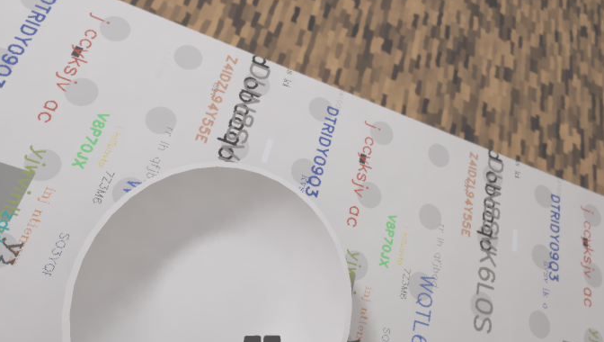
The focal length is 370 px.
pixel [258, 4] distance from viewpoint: 115.4 centimeters.
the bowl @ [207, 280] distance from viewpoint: 20.9 centimeters.
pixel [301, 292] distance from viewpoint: 21.6 centimeters.
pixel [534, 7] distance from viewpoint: 154.7 centimeters.
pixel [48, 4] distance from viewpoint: 22.4 centimeters.
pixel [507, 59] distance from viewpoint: 142.1 centimeters.
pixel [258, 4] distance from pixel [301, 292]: 111.5 centimeters.
